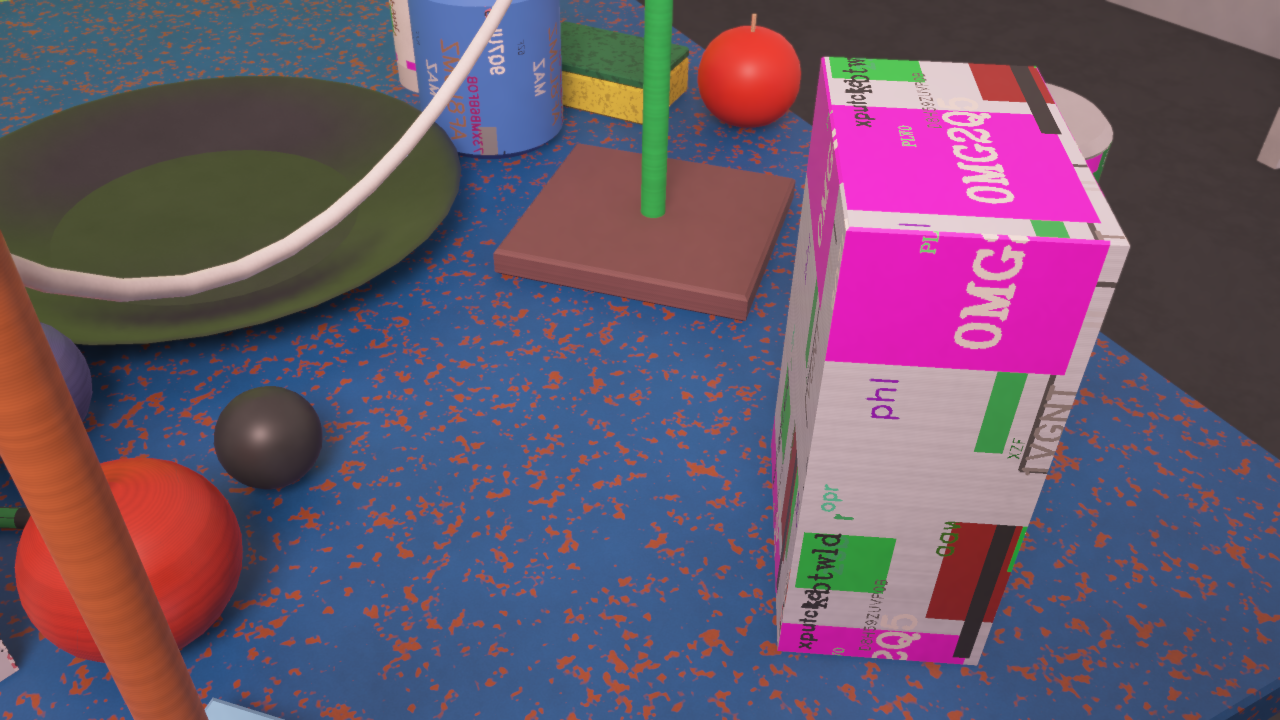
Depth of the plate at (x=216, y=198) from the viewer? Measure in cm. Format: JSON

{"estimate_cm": 57.9}

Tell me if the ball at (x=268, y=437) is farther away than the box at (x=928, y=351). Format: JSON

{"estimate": true}

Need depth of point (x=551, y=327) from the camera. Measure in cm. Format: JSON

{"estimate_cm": 50.1}

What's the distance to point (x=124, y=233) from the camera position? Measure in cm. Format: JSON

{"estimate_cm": 55.0}

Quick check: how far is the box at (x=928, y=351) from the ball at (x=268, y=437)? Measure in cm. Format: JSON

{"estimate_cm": 24.4}

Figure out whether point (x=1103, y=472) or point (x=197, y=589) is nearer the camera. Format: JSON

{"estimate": "point (x=197, y=589)"}

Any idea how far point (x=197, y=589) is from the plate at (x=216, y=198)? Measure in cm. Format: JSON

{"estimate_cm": 30.9}

